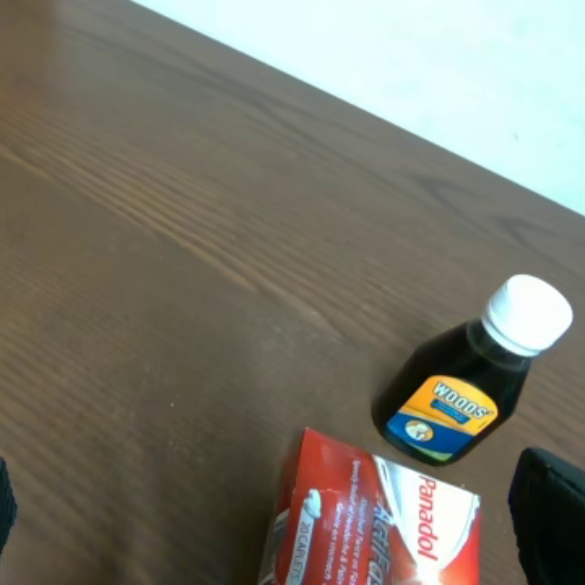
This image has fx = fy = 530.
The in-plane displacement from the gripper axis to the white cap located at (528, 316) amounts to 11.4 cm to the right and 3.0 cm down.
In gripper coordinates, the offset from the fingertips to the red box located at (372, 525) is 5.1 cm to the right, 10.6 cm down and 8.0 cm forward.
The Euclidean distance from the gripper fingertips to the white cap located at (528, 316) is 16.6 cm.
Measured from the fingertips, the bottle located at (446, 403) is 18.2 cm away.
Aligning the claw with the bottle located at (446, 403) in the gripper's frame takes 9.3 cm to the right and 8.5 cm down.
